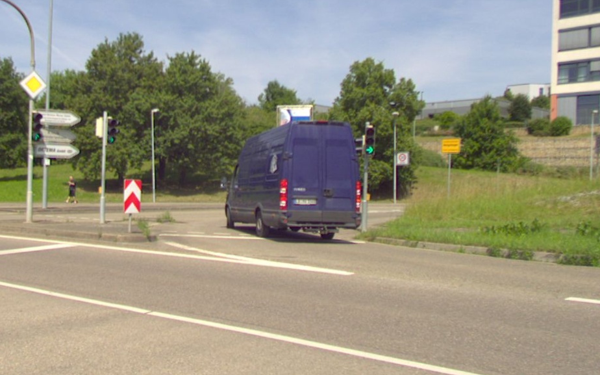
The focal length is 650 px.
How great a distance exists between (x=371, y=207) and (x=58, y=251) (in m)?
7.05

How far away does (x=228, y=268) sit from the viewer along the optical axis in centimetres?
1041

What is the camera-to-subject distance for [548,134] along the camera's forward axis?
272 feet

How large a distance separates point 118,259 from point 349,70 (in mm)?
43427

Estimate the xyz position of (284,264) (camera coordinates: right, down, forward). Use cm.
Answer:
(-30, 124, 1093)

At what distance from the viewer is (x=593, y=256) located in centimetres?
1179

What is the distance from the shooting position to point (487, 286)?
9.29 meters

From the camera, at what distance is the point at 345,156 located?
15.0 meters

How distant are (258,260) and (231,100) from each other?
39916mm

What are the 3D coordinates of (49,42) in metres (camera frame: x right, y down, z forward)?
(-11.39, -6.43, 27.92)

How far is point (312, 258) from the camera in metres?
12.2

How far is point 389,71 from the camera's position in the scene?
52.2 meters

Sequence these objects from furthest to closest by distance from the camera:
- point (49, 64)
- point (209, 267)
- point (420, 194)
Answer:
point (49, 64) → point (420, 194) → point (209, 267)

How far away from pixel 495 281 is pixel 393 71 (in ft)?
144

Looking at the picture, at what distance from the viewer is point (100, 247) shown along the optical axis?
42.8 ft

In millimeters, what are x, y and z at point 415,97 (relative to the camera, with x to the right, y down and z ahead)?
(8653, -6805, 52831)

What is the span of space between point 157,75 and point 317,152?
40195 mm

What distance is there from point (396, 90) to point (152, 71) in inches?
745

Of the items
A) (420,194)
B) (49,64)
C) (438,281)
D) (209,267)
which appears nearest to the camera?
(438,281)

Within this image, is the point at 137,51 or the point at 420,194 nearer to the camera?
the point at 420,194

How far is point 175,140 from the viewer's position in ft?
154

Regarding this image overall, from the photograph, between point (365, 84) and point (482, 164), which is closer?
point (365, 84)

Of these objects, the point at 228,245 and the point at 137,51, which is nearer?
the point at 228,245
